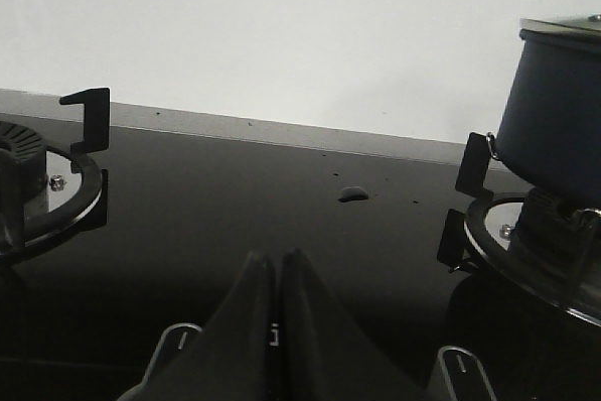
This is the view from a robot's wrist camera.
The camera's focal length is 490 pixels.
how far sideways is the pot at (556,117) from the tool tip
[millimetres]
158 mm right

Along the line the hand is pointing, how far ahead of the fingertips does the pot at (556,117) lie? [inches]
6.7 in

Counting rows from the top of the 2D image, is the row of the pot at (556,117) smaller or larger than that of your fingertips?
smaller

